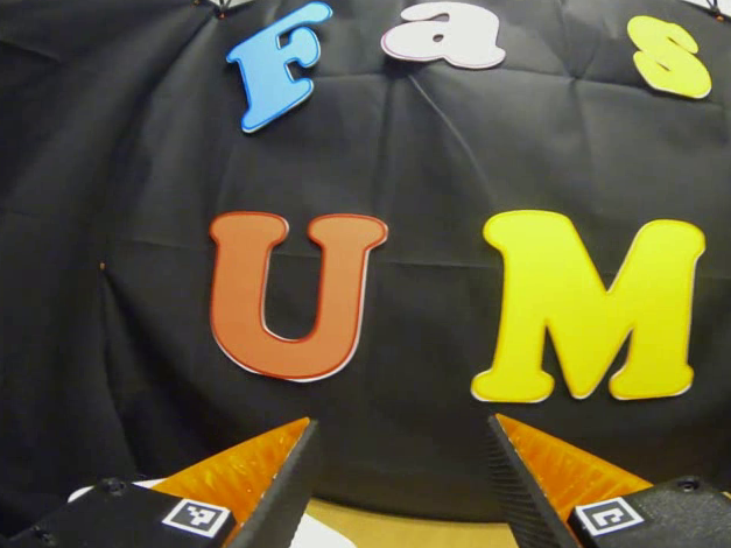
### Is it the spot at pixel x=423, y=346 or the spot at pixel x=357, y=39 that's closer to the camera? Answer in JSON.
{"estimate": "spot at pixel x=423, y=346"}

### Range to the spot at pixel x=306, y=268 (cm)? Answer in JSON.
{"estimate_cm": 57}

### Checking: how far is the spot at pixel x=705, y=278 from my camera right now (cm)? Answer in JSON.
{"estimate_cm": 38}

